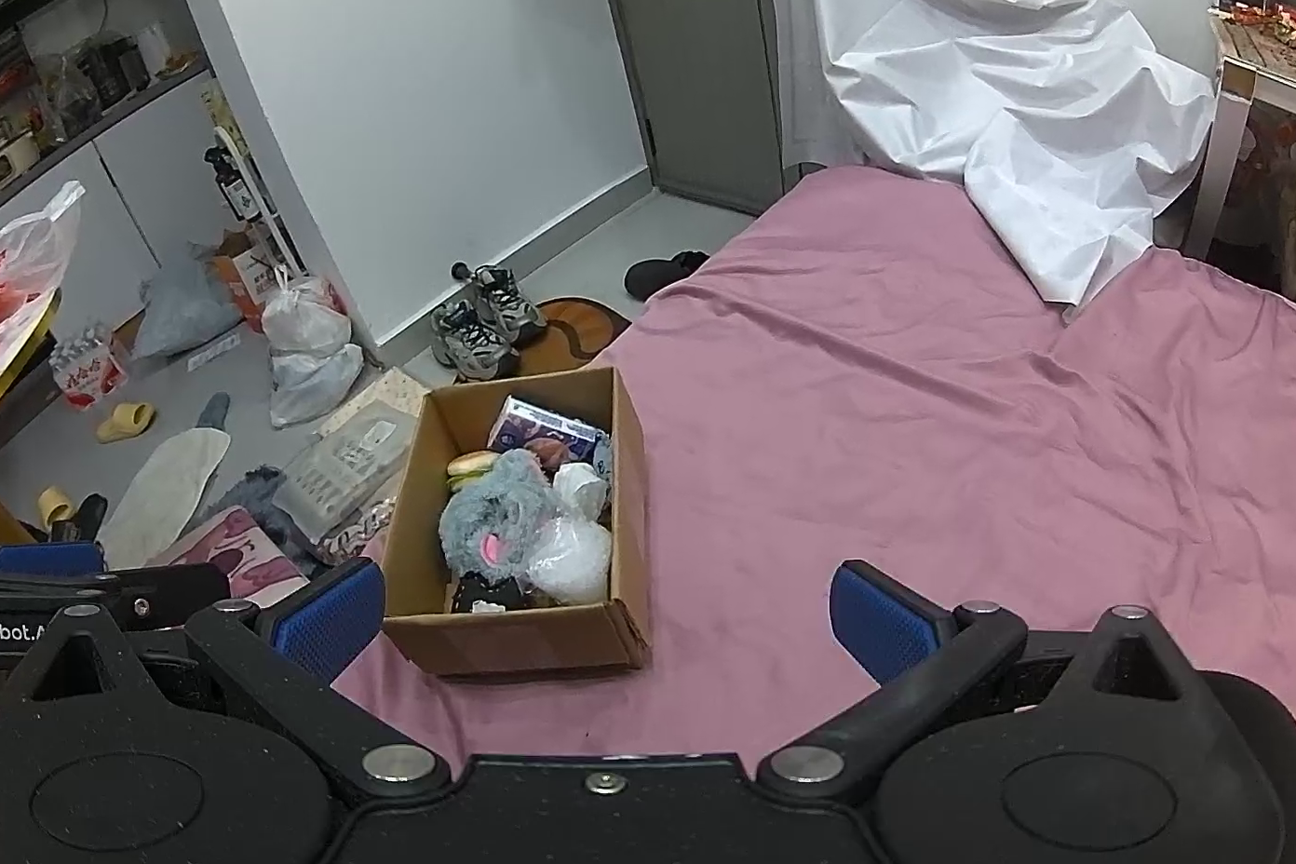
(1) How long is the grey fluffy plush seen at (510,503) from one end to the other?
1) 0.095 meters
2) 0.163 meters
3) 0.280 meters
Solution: 1) 0.095 meters
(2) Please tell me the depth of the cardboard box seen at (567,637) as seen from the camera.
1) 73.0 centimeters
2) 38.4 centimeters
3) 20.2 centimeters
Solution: 2) 38.4 centimeters
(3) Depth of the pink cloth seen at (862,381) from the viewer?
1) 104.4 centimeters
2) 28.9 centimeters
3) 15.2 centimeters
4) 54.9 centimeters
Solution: 4) 54.9 centimeters
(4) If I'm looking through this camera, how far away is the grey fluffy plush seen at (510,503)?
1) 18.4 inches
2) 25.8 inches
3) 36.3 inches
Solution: 1) 18.4 inches
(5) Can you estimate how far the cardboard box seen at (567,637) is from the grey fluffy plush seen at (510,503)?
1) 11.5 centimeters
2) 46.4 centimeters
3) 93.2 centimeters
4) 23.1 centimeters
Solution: 1) 11.5 centimeters
